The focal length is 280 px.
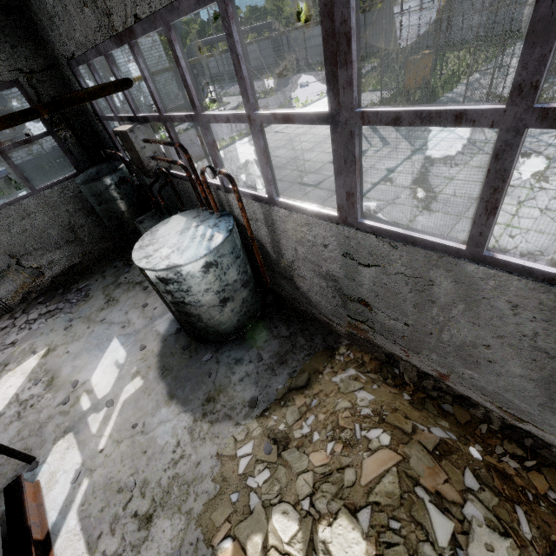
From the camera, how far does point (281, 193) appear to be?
10.8 metres

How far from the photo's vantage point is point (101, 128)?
26.4 feet

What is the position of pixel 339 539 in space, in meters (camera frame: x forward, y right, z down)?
(2.84, 0.63, 2.67)

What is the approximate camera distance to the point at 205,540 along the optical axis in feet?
11.8

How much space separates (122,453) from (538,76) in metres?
6.60

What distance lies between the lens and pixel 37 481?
460cm

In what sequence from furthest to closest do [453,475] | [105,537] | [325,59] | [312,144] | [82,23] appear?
[312,144]
[82,23]
[105,537]
[453,475]
[325,59]

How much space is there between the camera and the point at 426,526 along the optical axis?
268cm

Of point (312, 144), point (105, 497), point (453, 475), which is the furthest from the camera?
point (312, 144)

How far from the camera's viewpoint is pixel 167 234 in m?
5.42

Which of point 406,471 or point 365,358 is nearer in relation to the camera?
point 406,471

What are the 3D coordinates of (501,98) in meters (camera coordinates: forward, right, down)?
(12.23, 9.84, -7.89)

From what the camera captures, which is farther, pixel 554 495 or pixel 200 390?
pixel 200 390

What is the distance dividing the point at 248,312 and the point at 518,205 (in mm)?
7479

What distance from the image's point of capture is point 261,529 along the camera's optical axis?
136 inches

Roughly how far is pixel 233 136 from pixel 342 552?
20.1m

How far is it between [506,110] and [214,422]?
5.26 meters

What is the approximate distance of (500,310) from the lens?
2.71m

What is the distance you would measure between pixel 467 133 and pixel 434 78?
10.2 m

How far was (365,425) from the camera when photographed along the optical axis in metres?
3.60

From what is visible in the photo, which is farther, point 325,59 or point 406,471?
point 406,471

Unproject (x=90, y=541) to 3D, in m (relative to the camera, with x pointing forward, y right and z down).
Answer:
(3.87, -2.60, 3.67)

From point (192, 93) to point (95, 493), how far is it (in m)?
6.28
